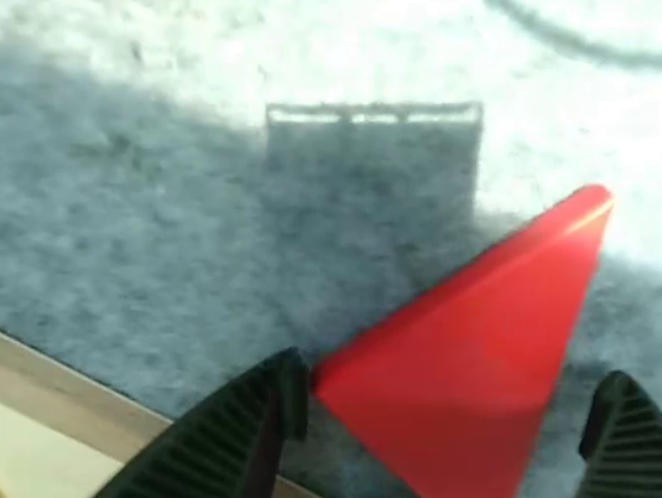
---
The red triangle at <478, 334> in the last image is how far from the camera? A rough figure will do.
approximately 10 cm
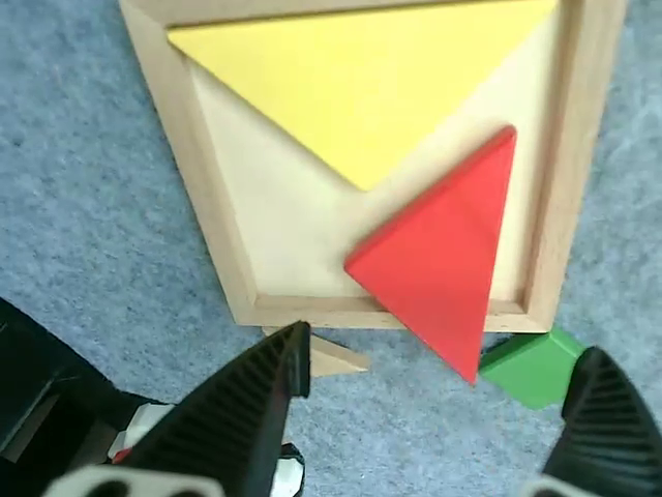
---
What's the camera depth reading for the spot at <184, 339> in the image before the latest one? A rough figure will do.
approximately 12 cm
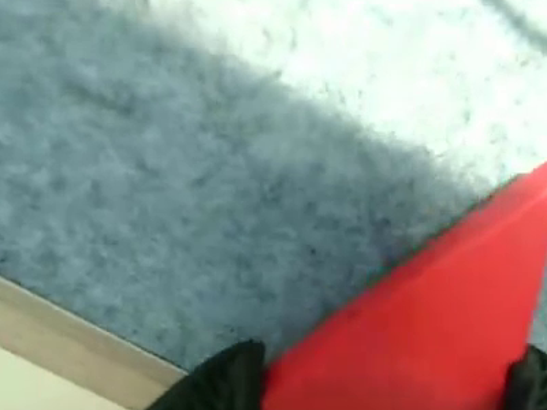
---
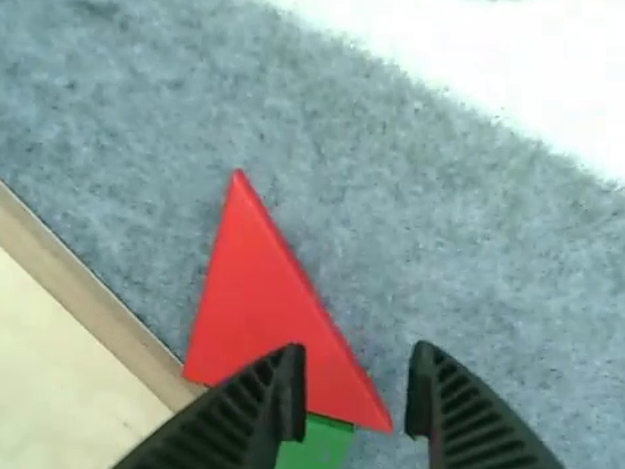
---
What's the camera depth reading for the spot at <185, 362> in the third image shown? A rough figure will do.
approximately 14 cm
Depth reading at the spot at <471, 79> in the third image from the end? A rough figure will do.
approximately 12 cm
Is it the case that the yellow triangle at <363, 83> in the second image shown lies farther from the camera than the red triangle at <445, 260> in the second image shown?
no
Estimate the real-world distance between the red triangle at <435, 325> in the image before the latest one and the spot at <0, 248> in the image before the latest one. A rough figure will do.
approximately 9 cm
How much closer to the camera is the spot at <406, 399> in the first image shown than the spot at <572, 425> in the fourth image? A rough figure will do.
8 cm
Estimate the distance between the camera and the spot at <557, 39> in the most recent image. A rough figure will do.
approximately 15 cm
